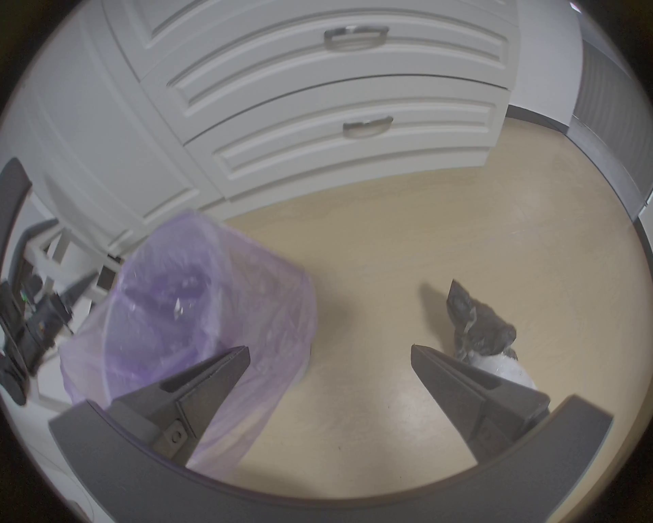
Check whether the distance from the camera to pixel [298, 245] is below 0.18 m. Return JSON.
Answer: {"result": false}
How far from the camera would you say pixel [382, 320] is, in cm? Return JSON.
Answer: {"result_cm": 29.0}
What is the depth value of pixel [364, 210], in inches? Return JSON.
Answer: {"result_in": 16.3}
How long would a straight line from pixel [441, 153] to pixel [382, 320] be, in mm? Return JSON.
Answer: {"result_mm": 459}
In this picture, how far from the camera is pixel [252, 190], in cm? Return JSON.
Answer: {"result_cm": 44.1}
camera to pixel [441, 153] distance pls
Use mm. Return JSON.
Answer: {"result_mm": 378}
